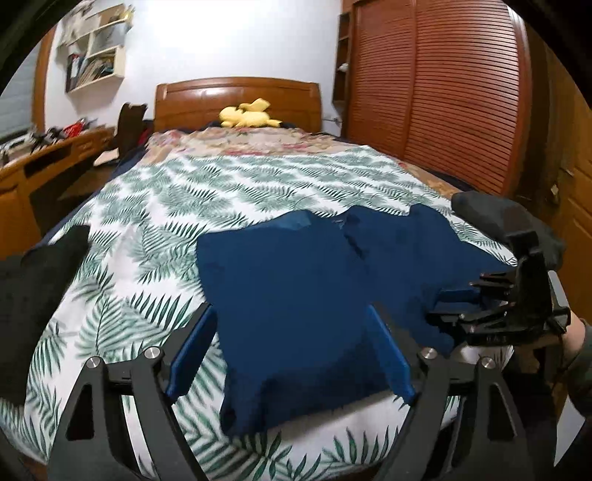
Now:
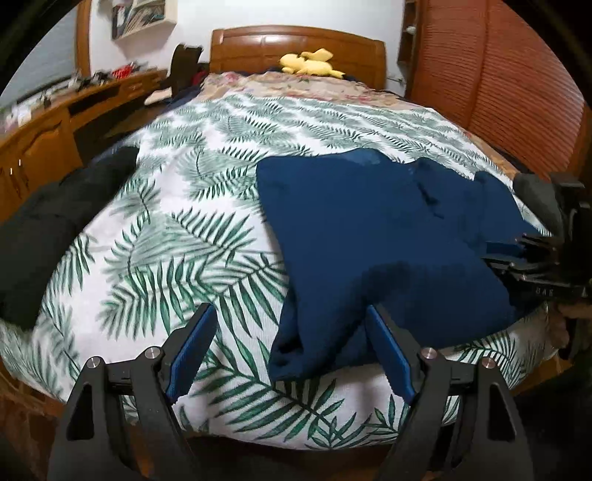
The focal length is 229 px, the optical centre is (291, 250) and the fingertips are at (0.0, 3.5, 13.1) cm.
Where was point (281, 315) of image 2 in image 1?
[224, 385]
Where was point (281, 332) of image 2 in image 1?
[225, 399]
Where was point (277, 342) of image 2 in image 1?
[225, 410]
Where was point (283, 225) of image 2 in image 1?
[222, 305]
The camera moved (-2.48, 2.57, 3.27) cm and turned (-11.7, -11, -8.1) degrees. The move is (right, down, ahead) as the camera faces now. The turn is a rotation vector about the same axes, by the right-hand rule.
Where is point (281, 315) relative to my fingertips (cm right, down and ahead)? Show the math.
Same point in image 1: (224, 385)
Lens distortion: too large to triangulate
Depth ≈ 14.6 cm
Right of the camera = (x − centre x) × depth ÷ focal length = (281 − 291) × 14.6 ÷ 229 = -0.6 cm
Down from the camera = (y − centre y) × depth ÷ focal length = (315 − 250) × 14.6 ÷ 229 = 4.1 cm
Offset = (right, down, depth) − fingertips = (-0.6, 4.1, 14.6) − (0.0, 3.5, 13.1) = (-0.6, 0.6, 1.5) cm
Between the fingers? maybe
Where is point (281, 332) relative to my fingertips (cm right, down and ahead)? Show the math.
Same point in image 1: (225, 399)
Lens distortion: too large to triangulate
Depth ≈ 13.2 cm
Right of the camera ≈ -0.6 cm
Down from the camera ≈ 4.9 cm
Offset = (right, down, depth) − fingertips = (-0.6, 4.9, 13.2) − (0.0, 3.5, 13.1) = (-0.6, 1.4, 0.1) cm
Between the fingers? maybe
